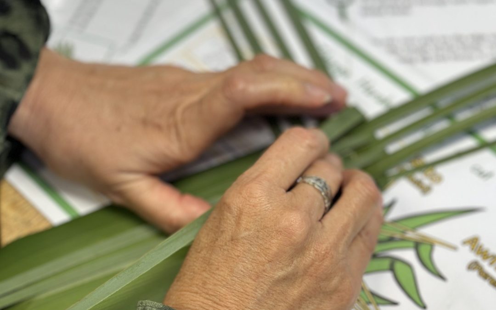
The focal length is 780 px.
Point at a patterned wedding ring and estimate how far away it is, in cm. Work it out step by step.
Position in the image: (318, 187)
Endpoints: (307, 176), (330, 208)
Size in pixels = √((330 - 307)² + (208 - 176)²) = 39 px
Actual size ≈ 1.9 cm
Depth = focal length × actual size / size in pixels = 780 × 1.9 / 39 = 38.0 cm
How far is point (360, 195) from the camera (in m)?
0.381
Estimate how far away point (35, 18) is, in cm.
45.5
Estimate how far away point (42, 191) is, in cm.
47.1
